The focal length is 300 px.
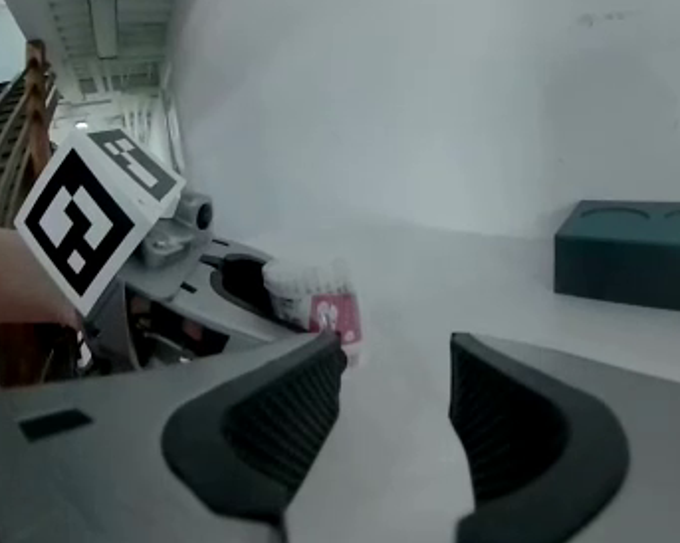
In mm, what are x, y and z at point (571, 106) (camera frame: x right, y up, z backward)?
(308, 204, -281)

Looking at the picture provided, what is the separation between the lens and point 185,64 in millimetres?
1864

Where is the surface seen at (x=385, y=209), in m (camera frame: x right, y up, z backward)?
(0.102, 0.138, -0.659)

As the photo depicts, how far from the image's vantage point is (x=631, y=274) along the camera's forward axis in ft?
0.689

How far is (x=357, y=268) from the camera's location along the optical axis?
1.564 feet

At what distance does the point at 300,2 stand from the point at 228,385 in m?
0.935

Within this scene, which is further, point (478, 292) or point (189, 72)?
point (189, 72)

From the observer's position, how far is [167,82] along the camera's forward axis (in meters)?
2.696

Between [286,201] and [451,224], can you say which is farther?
[286,201]

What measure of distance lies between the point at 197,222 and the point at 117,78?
467.9cm

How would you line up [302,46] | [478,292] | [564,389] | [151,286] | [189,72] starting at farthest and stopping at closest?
[189,72], [302,46], [478,292], [151,286], [564,389]

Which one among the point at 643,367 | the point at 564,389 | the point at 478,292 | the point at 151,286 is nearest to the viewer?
the point at 564,389

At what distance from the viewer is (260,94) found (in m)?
0.967

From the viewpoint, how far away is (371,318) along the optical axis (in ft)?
1.134

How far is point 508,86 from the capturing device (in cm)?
33.6

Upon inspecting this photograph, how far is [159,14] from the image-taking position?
203.3 cm

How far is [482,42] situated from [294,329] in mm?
472

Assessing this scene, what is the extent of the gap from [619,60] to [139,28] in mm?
3822

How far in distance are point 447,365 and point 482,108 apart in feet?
1.258

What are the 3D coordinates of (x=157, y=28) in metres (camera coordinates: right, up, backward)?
(-2.057, 2.345, -2.273)

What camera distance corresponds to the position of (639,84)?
20.2cm

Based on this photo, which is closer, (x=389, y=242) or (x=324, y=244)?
(x=389, y=242)

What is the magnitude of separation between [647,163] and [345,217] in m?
0.669
